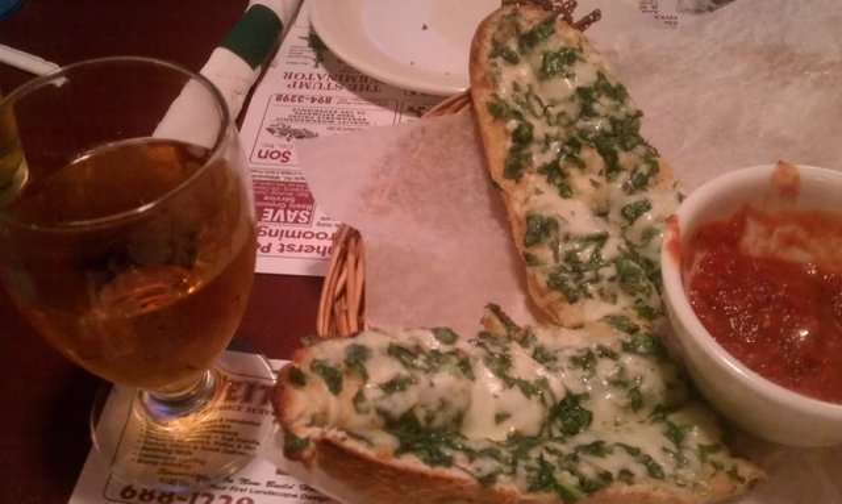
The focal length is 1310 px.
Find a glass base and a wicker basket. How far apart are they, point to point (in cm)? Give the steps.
Glass base: at (188, 432), depth ≈ 52.7 cm
Wicker basket: at (353, 263), depth ≈ 53.8 cm
Offset in the image plane ≈ 9.5 cm
Depth offset = 53.8 − 52.7 = 1.1 cm
Total distance = √(offset in the image plane² + depth offset²) = √(9.5² + 1.1²) = 9.6 cm
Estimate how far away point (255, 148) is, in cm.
63.4
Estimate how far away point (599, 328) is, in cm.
49.4
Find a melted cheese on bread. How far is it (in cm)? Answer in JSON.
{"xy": [571, 170], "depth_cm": 54.1}
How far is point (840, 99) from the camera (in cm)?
60.4
